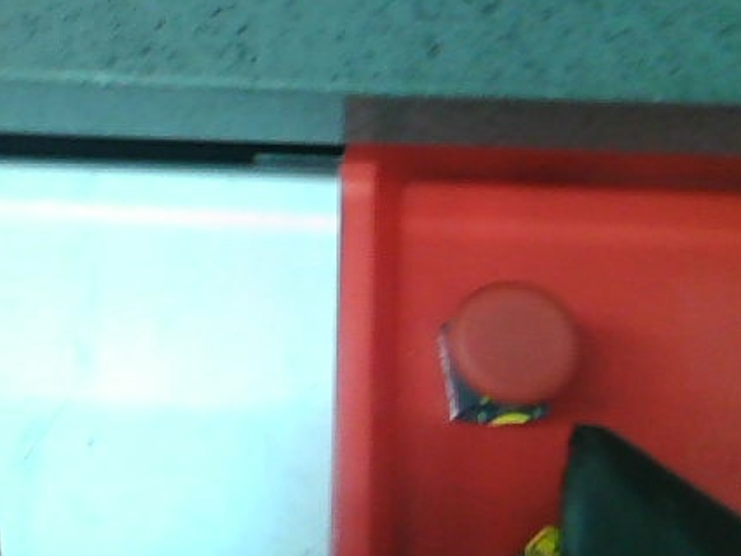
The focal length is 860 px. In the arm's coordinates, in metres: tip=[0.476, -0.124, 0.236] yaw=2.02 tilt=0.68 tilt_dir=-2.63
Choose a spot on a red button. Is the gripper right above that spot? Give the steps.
Red button: at (513, 333)
Spot straight below the gripper: (323, 538)
Offset right in the picture ~ 0.060 m
Offset up in the picture ~ 0.055 m
Picture right, in the arm's axes = (cos(yaw), sin(yaw)) = (cos(2.02), sin(2.02)) = (-0.434, 0.901)
Picture up, in the arm's axes = (-sin(yaw), cos(yaw)) = (-0.901, -0.434)
Move = offset right * picture right + offset up * picture up = 0.060 * (-0.434, 0.901) + 0.055 * (-0.901, -0.434) = (-0.076, 0.030) m
Goal = tip + move = (0.476, -0.124) + (-0.076, 0.030) = (0.400, -0.094) m
Distance to move = sqrt((-0.076)**2 + 0.030**2) = 0.082 m
Lined up (within 0.02 m)? 0.082 >= 0.02, so no
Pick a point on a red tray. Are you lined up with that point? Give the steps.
Red tray: at (691, 264)
Spot straight below the gripper: (323, 538)
Offset right in the picture ~ 0.143 m
Offset up in the picture ~ 0.096 m
Picture right, in the arm's axes = (cos(yaw), sin(yaw)) = (cos(2.02), sin(2.02)) = (-0.434, 0.901)
Picture up, in the arm's axes = (-sin(yaw), cos(yaw)) = (-0.901, -0.434)
Move = offset right * picture right + offset up * picture up = 0.143 * (-0.434, 0.901) + 0.096 * (-0.901, -0.434) = (-0.149, 0.087) m
Goal = tip + move = (0.476, -0.124) + (-0.149, 0.087) = (0.327, -0.037) m
Distance to move = sqrt((-0.149)**2 + 0.087**2) = 0.173 m
Lined up (within 0.02 m)? 0.173 >= 0.02, so no
